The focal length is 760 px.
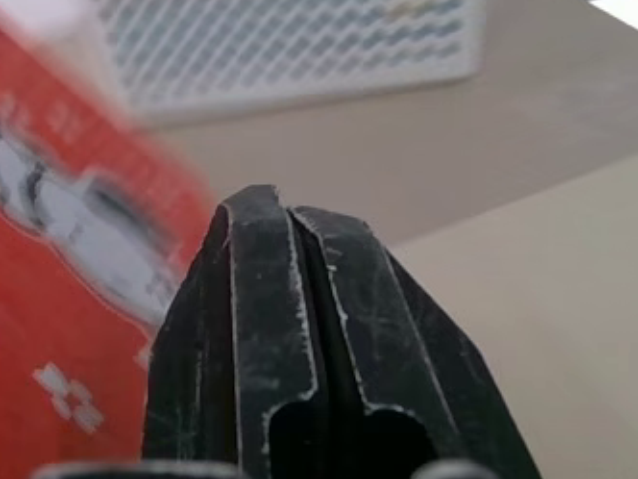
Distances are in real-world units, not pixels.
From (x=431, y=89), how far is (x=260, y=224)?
242 mm

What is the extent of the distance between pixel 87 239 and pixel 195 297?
0.232ft

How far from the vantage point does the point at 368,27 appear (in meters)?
0.296

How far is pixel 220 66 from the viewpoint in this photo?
11.99 inches

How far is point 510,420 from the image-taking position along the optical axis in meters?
0.068

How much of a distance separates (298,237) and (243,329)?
0.67 inches

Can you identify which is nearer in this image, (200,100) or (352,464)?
(352,464)

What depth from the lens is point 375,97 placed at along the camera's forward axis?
315 millimetres

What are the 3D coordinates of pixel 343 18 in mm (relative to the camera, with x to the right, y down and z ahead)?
(9, -86, 293)

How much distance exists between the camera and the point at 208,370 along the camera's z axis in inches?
2.65

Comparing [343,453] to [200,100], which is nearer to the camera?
[343,453]

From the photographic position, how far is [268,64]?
30.5 cm

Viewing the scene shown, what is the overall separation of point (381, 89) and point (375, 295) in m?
0.250

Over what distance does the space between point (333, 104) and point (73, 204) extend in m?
0.185

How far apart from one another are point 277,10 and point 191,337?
240 millimetres

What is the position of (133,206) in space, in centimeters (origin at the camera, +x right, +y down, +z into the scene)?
(-4.1, -0.7, 16.3)

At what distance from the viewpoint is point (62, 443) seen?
9.7cm

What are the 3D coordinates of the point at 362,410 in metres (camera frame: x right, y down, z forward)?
(0.003, 0.014, 0.064)

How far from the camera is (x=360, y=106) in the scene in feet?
1.024

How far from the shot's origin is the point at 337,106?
314 mm
